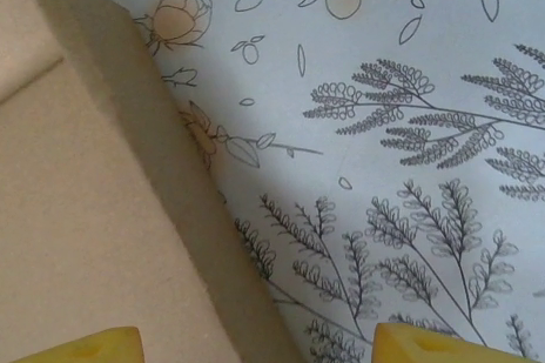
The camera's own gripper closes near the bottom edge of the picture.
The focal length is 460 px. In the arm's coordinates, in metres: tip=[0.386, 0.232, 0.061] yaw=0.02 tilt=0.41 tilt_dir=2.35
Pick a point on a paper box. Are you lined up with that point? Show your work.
Paper box: pixel (49, 213)
Spot straight below the gripper: (300, 270)
Gap right in the picture ≈ -0.086 m
Gap up in the picture ≈ 0.015 m
Picture right, in the arm's axes = (cos(yaw), sin(yaw)) = (cos(0.02), sin(0.02)) = (1.000, 0.020)
Picture up, in the arm's axes = (-sin(yaw), cos(yaw)) = (-0.020, 1.000)
Move = gap right * picture right + gap up * picture up = -0.086 * (1.000, 0.020) + 0.015 * (-0.020, 1.000) = (-0.086, 0.013) m
New position = tip + move = (0.386, 0.232) + (-0.086, 0.013) = (0.300, 0.245) m
Distance to move = sqrt((-0.086)^2 + 0.013^2) = 0.087 m
Lined up (within 0.02 m)? 0.087 >= 0.02, so no
